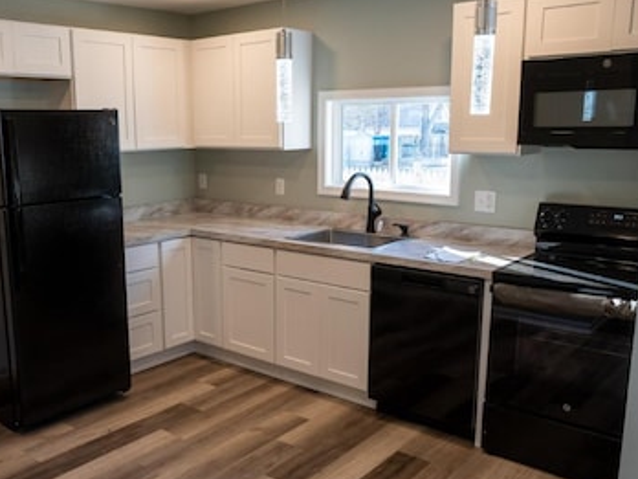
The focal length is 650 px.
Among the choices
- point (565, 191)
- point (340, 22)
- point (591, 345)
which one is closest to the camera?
point (591, 345)

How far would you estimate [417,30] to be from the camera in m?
3.91

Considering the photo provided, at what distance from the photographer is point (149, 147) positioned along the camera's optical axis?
4396 mm

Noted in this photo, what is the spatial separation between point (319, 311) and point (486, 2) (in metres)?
2.01

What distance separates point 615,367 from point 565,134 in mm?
1061

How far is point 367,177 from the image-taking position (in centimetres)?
410

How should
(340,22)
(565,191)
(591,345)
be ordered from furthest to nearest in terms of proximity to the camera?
(340,22) > (565,191) > (591,345)

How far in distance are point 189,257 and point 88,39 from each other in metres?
1.52

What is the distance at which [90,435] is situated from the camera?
329 centimetres

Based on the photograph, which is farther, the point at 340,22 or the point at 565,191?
the point at 340,22

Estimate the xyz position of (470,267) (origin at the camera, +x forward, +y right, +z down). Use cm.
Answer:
(318, 71, 13)

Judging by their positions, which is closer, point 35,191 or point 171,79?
point 35,191

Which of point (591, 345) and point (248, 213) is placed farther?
point (248, 213)

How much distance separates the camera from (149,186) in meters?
4.80

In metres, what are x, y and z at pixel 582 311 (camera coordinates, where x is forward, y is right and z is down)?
(2.84, 1.09, 0.30)

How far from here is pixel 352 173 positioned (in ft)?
14.4

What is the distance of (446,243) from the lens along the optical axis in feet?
12.5

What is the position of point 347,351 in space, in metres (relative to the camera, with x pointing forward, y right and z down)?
(3.66, 0.15, 0.63)

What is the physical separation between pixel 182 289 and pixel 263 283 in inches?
25.9

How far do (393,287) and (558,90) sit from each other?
3.94ft

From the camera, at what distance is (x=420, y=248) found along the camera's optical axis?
3611 mm

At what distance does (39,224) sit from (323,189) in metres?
1.92

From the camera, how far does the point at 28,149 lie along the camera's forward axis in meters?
3.13
